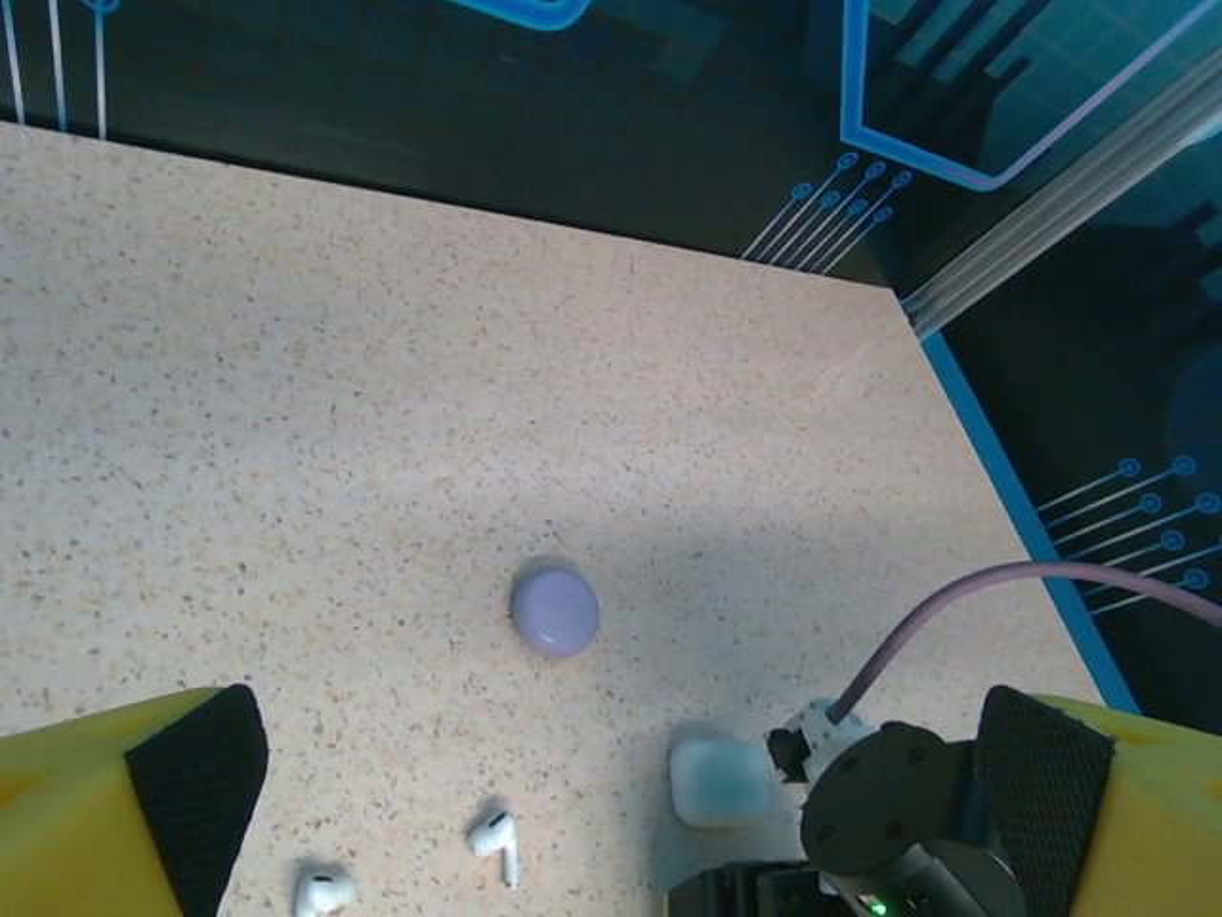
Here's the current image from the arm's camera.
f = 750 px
What's the range from the camera to the pale blue case at (716, 780) (millimeters)? Return JSON. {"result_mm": 397}
Looking at the purple case at (554, 612), how wide is it (millimeters)? Return JSON. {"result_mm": 50}
What's the depth to the purple case at (554, 612) (millimeters)? Return JSON. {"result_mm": 400}
Please give distance of the purple case at (554, 612) from the pale blue case at (716, 780). I need it in millimeters. Return JSON. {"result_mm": 125}
